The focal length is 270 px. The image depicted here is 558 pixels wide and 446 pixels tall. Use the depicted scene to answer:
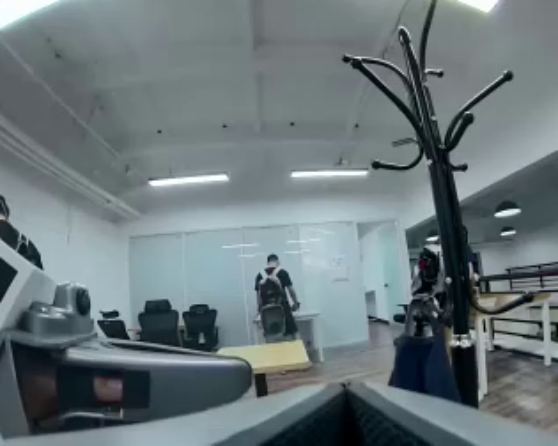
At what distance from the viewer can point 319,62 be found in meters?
3.02

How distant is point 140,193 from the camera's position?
489.3 centimetres

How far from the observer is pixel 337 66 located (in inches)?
119.85

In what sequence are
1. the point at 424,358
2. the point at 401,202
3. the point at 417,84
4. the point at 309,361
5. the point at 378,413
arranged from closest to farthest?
the point at 378,413, the point at 424,358, the point at 417,84, the point at 309,361, the point at 401,202

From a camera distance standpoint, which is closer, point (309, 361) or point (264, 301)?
point (309, 361)

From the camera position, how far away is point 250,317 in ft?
13.78

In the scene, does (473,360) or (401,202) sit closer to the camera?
(473,360)

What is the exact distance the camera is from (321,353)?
12.162 ft

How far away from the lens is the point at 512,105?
2068mm

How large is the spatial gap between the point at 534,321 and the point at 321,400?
3.95m

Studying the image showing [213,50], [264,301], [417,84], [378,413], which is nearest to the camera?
[378,413]

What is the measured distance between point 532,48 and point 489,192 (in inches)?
70.47

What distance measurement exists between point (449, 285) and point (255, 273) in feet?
13.49

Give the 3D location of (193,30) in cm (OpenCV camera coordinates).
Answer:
(-96.7, -201.8, 260.2)

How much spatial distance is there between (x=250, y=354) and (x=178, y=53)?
3.20 metres

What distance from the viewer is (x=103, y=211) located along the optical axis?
464.9 cm

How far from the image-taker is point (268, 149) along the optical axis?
4508mm

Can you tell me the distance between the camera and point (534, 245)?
3.39 metres

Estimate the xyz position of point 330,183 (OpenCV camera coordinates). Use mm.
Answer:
(911, -737, 4805)

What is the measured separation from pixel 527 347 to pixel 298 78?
433.9 cm

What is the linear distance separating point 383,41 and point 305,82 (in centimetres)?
109.6

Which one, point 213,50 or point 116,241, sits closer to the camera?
point 213,50

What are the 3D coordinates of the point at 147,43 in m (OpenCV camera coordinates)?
(-1.505, -1.969, 2.689)
